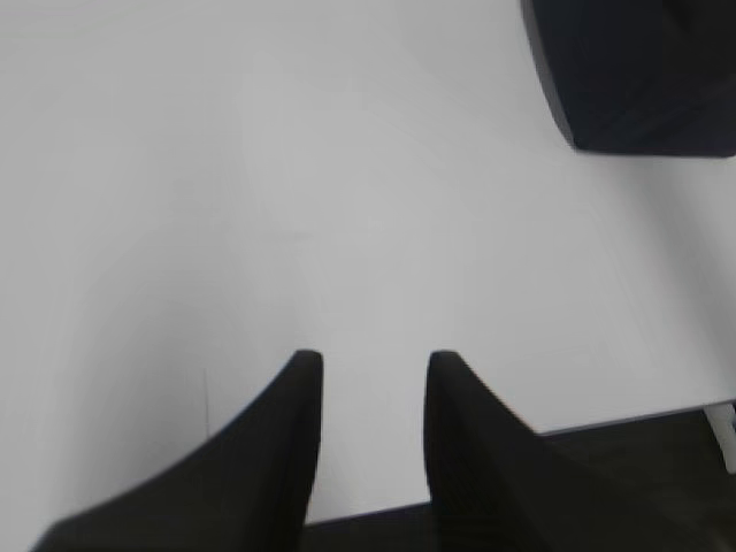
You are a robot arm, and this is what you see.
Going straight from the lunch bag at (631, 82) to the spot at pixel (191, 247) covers 31.9 cm.
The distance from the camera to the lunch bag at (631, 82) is 38.5 cm.
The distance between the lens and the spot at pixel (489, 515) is 7.1 cm.
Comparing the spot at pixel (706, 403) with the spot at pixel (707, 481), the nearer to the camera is the spot at pixel (706, 403).
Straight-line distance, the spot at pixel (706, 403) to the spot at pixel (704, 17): 23.3 cm.
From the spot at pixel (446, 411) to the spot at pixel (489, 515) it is 2.8 cm.
